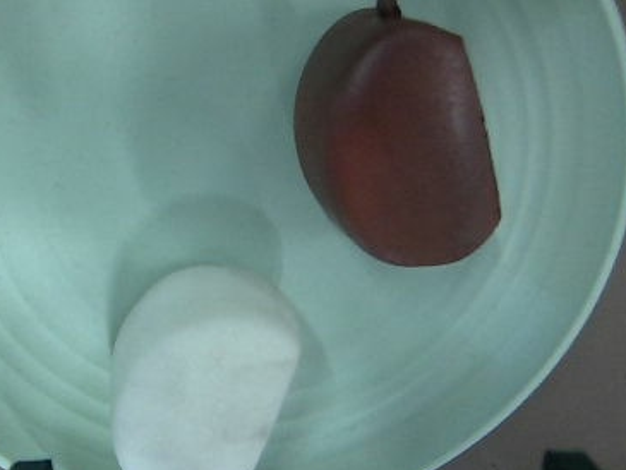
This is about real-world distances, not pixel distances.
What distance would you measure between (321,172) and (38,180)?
0.247 feet

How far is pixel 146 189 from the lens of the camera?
212mm

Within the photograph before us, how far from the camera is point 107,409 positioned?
233mm

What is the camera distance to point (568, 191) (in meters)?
0.229

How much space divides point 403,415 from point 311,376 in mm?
31

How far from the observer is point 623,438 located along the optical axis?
297 mm

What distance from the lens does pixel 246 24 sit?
20.1cm

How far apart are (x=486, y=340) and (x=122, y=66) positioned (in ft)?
0.440

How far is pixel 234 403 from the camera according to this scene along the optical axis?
201 millimetres

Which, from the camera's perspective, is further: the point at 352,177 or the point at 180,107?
the point at 180,107

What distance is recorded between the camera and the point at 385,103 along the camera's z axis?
0.179 meters

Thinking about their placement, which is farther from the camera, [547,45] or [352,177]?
[547,45]

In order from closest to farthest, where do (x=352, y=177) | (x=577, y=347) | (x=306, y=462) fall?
(x=352, y=177)
(x=306, y=462)
(x=577, y=347)

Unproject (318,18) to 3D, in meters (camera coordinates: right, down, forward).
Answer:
(0.001, -0.056, 0.205)

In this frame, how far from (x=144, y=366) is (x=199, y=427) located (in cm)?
2.1

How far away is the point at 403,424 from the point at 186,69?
12.7 centimetres

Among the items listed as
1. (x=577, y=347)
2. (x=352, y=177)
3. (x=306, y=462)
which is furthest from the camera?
(x=577, y=347)

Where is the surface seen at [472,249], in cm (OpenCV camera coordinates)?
(3.9, 0.3, 20.1)

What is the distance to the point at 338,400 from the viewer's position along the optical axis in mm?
252

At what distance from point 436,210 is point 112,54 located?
8.9cm

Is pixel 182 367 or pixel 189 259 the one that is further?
pixel 189 259

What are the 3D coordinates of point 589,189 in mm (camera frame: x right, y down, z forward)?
(75, -13, 226)

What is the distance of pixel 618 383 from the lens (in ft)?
0.936
